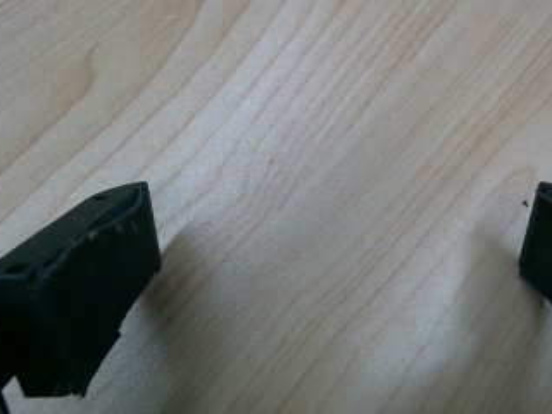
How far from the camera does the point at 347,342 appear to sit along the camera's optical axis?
0.087 metres

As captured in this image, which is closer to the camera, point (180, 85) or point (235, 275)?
point (235, 275)

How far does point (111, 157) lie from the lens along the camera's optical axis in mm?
112

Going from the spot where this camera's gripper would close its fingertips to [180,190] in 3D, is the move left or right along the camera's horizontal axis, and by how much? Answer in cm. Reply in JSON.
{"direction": "left", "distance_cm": 4.1}

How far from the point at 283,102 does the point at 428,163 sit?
1.84 inches

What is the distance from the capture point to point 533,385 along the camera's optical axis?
0.079 meters

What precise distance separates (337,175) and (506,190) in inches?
1.86

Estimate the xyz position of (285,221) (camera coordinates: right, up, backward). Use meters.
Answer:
(0.003, -0.004, -0.100)

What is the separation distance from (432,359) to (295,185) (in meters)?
0.055

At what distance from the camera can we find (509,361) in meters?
0.082

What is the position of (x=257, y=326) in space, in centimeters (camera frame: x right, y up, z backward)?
(-0.4, -2.9, -9.0)

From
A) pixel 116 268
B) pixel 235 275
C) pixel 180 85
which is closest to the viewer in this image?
pixel 116 268

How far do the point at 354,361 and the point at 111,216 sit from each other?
0.061 meters

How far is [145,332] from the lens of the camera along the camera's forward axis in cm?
9.2

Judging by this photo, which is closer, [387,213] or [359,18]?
[387,213]

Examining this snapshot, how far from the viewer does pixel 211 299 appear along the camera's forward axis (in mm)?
94

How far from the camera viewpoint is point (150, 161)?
0.363ft

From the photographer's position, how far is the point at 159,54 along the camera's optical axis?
0.126 meters

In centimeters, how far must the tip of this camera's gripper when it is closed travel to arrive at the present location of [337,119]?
2.2

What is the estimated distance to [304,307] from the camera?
3.58 inches

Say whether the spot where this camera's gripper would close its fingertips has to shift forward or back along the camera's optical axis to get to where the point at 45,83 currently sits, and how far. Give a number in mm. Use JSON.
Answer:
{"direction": "forward", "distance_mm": 18}

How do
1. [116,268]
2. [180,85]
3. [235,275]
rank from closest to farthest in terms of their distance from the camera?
[116,268]
[235,275]
[180,85]

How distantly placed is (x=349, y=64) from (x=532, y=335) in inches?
3.63

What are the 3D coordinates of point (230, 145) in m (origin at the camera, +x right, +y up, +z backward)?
(-0.013, 0.018, -0.110)

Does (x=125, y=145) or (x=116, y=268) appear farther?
(x=125, y=145)

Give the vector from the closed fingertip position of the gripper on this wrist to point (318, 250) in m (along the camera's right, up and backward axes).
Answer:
(-0.004, -0.016, 0.011)

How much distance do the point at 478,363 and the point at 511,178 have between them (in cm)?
5.1
